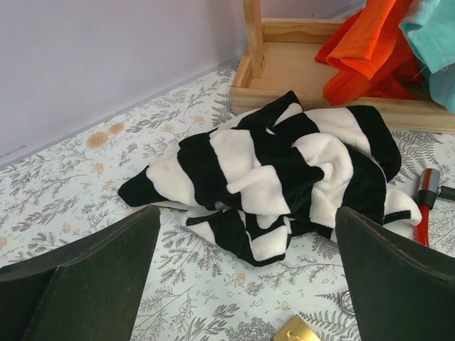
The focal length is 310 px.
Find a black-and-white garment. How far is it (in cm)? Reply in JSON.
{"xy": [262, 176], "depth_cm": 36.2}
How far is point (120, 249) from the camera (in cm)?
10.7
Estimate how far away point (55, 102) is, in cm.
53.9
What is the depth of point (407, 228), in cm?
41.1
